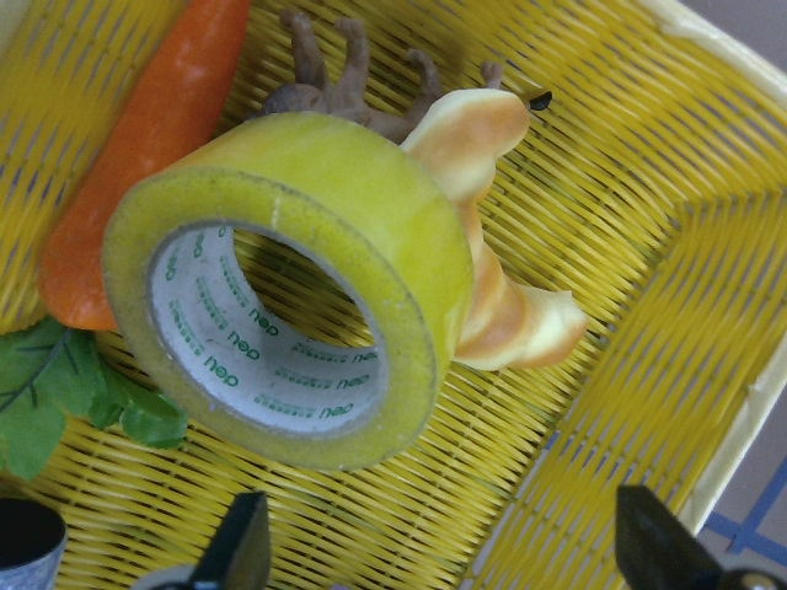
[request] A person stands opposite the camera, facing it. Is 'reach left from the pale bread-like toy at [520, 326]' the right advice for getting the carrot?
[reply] no
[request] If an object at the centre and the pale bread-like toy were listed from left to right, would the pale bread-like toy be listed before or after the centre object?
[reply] after
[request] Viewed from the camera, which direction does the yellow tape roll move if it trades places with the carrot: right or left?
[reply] left
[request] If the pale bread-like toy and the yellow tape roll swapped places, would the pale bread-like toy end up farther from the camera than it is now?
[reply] no
